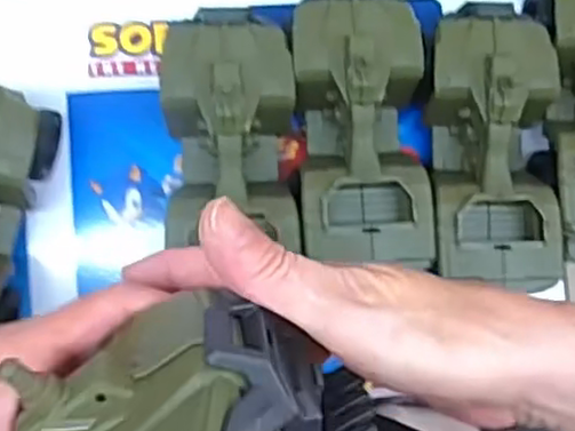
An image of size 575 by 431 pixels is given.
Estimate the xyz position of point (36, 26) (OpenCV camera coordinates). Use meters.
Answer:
(-0.164, -0.124, 0.513)

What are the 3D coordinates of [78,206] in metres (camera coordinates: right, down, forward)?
(-0.135, -0.006, 0.508)

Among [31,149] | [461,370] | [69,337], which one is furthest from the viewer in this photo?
[31,149]

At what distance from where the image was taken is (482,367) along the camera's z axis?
22.3cm

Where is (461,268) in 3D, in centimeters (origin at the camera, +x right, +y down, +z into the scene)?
(10.4, 3.2, 45.8)

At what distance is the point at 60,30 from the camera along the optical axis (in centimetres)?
51.2

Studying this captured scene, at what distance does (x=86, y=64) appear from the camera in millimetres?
512

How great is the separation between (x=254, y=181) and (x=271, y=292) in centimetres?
26.4

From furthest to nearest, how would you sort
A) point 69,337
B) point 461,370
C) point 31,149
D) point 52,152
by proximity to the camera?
1. point 52,152
2. point 31,149
3. point 69,337
4. point 461,370

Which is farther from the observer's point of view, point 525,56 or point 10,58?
point 10,58

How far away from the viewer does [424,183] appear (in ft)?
1.50

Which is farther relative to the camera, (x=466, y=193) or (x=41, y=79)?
(x=41, y=79)

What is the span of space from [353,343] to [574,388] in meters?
0.07

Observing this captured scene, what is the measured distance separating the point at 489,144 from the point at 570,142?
2.03 inches

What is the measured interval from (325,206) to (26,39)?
229mm

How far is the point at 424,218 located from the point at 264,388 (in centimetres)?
26.2

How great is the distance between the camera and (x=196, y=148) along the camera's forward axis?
492 mm

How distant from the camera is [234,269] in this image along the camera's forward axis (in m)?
0.23

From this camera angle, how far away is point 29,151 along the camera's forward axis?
0.45 meters

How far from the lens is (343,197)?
48.1 centimetres

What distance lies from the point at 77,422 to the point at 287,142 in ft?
1.05

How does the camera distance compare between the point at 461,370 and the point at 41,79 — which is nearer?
the point at 461,370

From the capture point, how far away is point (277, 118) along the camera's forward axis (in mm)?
471
